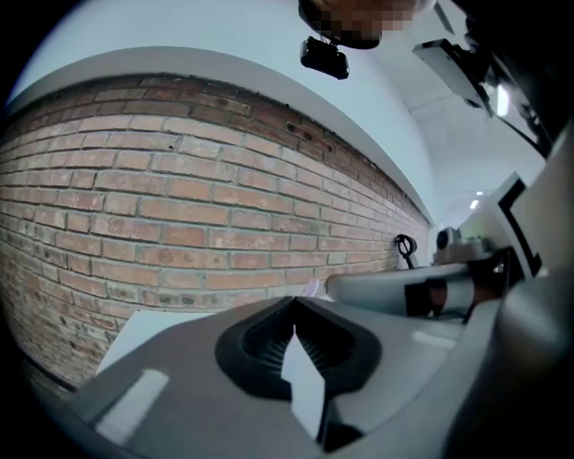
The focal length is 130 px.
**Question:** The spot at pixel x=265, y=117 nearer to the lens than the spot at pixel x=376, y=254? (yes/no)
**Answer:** Yes.

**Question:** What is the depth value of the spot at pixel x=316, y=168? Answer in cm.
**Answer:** 46.2 centimeters.

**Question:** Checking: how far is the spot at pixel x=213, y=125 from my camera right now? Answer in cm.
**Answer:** 28.9 centimeters.

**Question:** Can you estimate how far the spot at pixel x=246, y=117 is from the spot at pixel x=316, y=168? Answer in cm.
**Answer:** 28.8 centimeters.

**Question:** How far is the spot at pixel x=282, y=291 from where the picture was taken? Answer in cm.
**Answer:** 40.8 centimeters.

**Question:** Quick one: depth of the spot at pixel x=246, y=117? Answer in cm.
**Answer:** 33.0 centimeters.

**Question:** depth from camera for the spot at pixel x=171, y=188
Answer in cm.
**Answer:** 25.6 centimeters.

